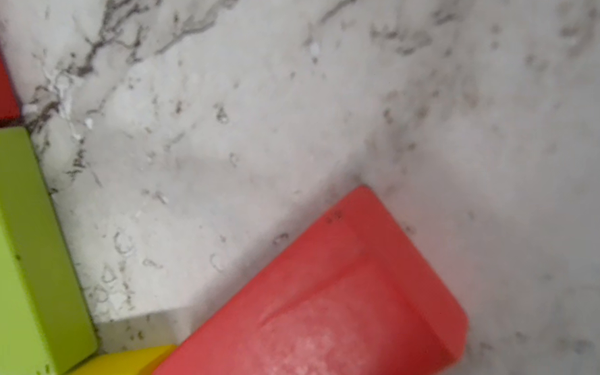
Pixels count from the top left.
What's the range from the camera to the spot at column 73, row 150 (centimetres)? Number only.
11.3
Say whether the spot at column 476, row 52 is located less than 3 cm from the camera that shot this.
No.
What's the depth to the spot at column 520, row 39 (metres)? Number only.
0.070
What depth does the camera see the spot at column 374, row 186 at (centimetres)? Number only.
8.3
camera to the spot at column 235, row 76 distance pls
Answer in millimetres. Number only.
91
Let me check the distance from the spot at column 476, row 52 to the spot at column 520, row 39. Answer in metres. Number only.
0.006
